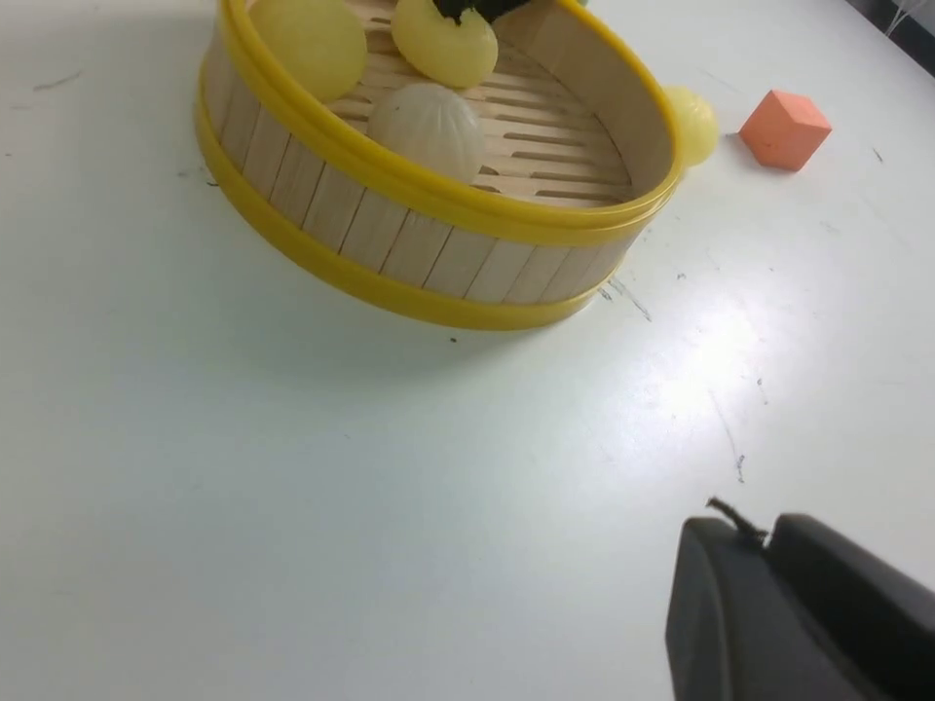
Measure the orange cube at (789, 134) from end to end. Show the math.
Actual size ≈ 4.6 cm
Edges: (757, 108), (812, 153)
Size in the image = sqrt((812 - 757)^2 + (153 - 108)^2) = 71 px
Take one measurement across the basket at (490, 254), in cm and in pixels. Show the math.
Actual size ≈ 21.8 cm
Edges: (207, 164), (680, 164)
Size in the image = 680 - 207 = 473 px
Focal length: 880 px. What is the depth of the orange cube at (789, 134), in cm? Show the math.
Distance from the camera = focal length * actual size / size in the image = 880 * 4.6 / 71 = 57.0 cm
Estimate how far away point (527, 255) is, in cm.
35.5
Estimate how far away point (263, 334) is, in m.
0.337
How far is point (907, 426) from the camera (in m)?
0.456
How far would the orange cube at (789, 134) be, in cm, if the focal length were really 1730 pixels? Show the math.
Distance from the camera = focal length * actual size / size in the image = 1730 * 4.6 / 71 = 112.1 cm
